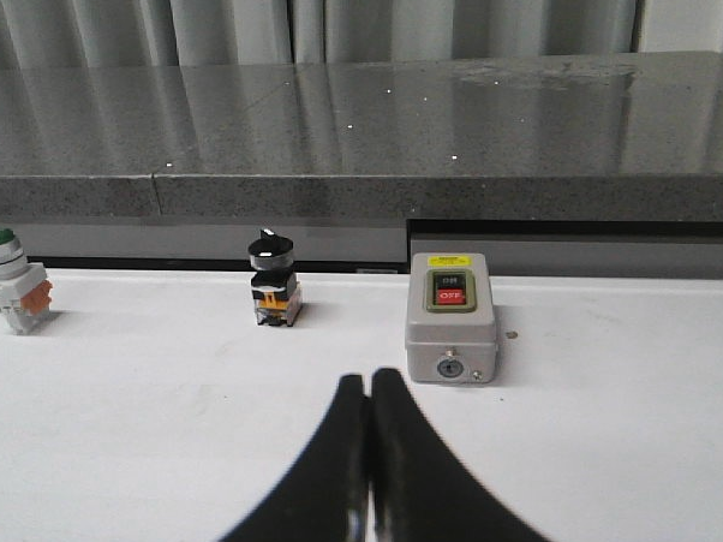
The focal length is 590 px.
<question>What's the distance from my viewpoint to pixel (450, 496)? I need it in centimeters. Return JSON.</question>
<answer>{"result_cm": 7.2}</answer>
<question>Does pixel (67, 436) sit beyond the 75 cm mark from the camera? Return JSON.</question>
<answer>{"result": false}</answer>
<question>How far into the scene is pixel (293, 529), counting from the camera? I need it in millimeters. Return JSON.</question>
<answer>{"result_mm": 66}</answer>
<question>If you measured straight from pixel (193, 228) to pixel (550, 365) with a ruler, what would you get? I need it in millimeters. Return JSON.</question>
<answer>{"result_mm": 334}</answer>
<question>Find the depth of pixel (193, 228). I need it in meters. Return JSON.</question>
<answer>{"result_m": 0.548}</answer>
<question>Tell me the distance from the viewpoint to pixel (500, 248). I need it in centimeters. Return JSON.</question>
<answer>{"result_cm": 51.6}</answer>
